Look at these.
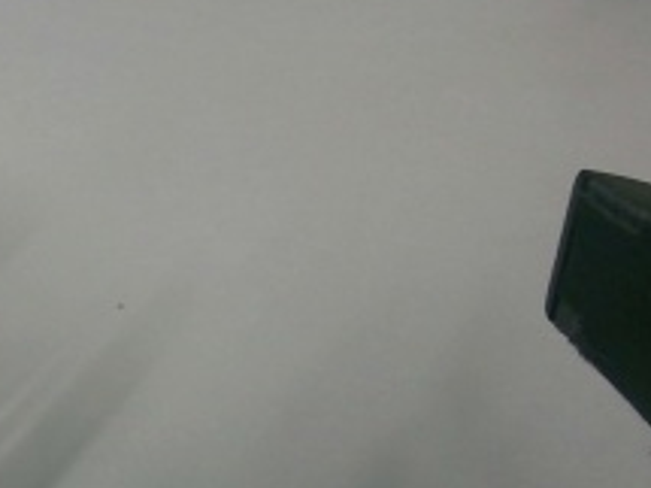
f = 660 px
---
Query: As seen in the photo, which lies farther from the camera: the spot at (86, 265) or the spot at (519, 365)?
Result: The spot at (86, 265).
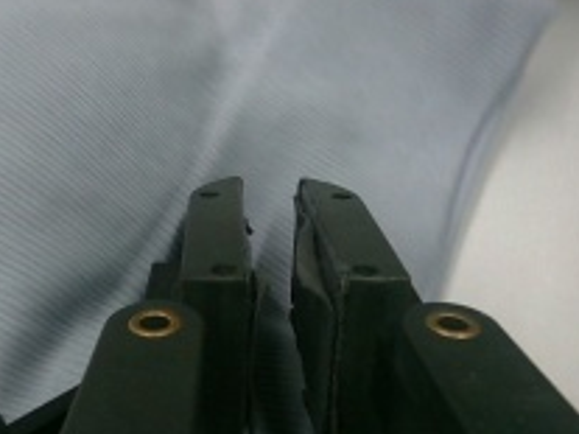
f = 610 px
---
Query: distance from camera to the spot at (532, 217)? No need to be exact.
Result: About 0.14 m.
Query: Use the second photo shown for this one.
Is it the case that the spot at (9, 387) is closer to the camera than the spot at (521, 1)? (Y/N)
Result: Y.
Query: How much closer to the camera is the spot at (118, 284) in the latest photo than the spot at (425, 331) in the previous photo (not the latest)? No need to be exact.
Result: 0.07 m.
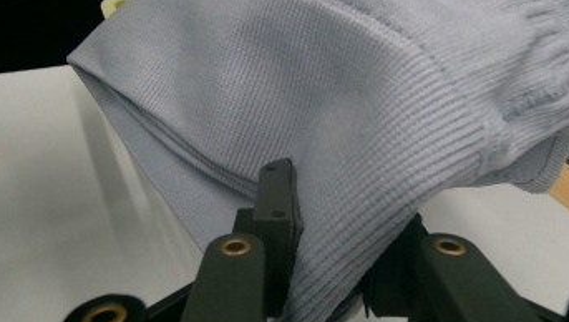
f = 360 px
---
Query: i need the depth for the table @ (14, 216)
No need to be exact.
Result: About 0.24 m.
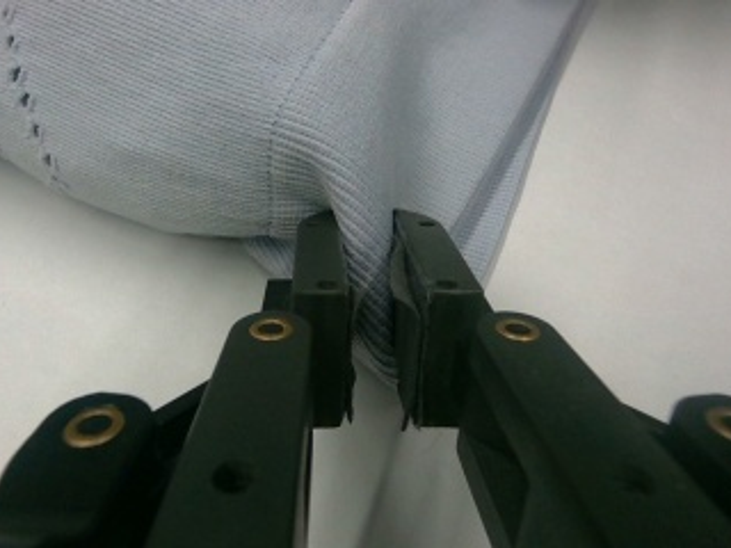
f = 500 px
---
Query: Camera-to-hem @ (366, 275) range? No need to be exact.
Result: About 0.09 m.
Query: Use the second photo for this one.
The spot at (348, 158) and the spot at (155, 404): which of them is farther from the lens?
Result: The spot at (348, 158).
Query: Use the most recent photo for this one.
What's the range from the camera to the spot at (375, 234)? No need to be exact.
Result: About 0.09 m.
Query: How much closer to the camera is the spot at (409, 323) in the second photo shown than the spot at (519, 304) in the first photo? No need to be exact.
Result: 0.10 m.
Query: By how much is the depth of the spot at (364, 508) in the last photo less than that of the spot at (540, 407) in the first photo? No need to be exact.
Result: 0.06 m.
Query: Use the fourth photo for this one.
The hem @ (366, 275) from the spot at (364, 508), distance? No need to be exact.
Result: About 0.05 m.
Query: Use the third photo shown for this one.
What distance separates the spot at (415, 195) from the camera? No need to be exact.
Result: About 0.07 m.
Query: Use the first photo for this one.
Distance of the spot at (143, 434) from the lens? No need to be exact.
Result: About 0.16 m.
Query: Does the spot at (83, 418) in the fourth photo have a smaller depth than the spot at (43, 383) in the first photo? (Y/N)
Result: Y.
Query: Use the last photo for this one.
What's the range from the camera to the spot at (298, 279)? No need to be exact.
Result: About 0.08 m.
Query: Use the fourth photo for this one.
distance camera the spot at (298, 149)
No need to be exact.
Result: About 0.09 m.
